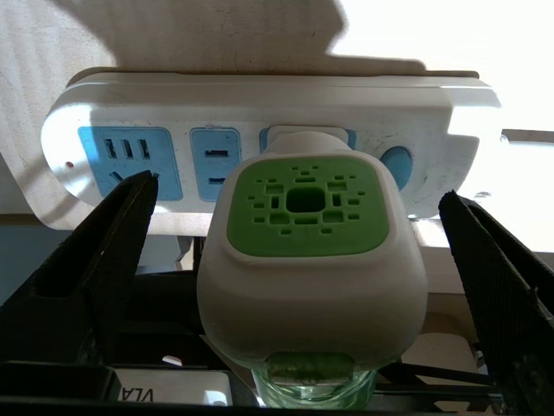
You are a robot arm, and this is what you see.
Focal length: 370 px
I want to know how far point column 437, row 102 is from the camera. Approx. 0.123 m
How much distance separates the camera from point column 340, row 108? Approx. 0.122 m
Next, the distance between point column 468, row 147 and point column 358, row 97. Approx. 0.043 m
